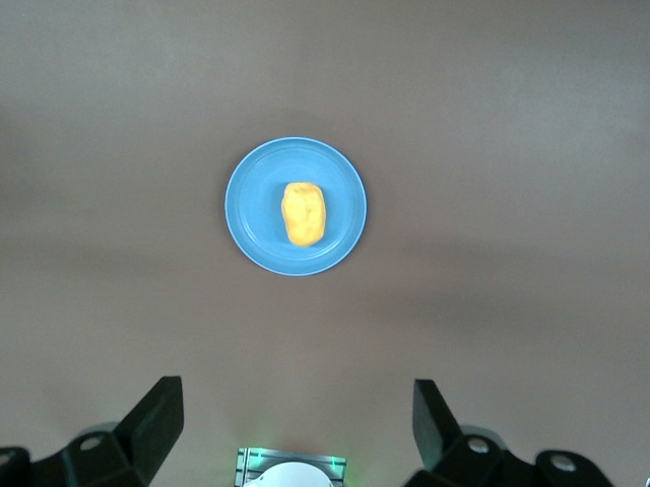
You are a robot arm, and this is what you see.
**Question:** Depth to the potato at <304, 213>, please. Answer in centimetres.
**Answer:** roughly 53.3 cm

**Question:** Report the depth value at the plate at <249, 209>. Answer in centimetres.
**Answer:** roughly 57.1 cm

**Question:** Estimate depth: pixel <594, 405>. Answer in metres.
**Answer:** roughly 0.684 m

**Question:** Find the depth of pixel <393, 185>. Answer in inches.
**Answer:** roughly 22.5 in

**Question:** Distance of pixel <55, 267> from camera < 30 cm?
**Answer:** nope

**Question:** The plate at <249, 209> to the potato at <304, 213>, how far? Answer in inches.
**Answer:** roughly 3.6 in

